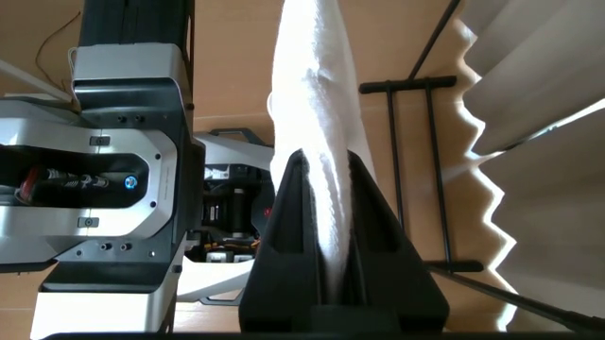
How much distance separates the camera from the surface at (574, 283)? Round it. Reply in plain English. The camera is separated from the surface at (574, 283) by 81 centimeters.
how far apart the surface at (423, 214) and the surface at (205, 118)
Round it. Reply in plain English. The direct distance between the surface at (423, 214) and the surface at (205, 118) works out to 98 centimeters.
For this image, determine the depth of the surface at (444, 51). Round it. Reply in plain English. The surface at (444, 51) sits 124 centimeters from the camera.
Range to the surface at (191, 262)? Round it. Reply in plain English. Seen from the camera, the surface at (191, 262) lies at a depth of 100 centimeters.
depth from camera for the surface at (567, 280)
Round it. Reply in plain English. Relative to the camera, the surface at (567, 280) sits at a depth of 83 centimeters.
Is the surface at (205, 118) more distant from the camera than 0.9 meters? yes
